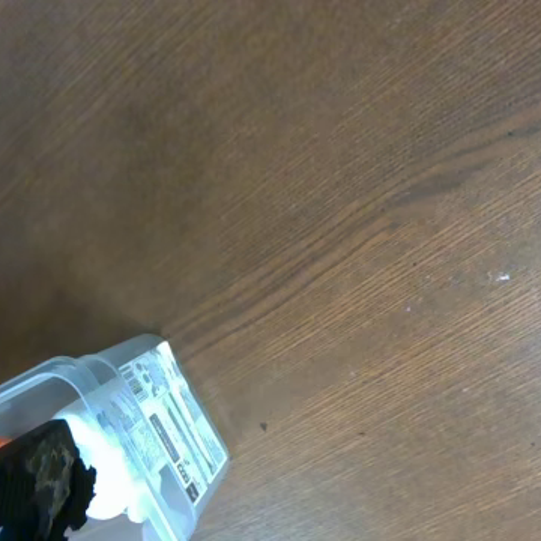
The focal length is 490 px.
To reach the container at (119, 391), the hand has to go left.
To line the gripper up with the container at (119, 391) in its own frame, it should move 0.106 m left and 0.101 m down.
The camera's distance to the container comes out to 0.268 m.
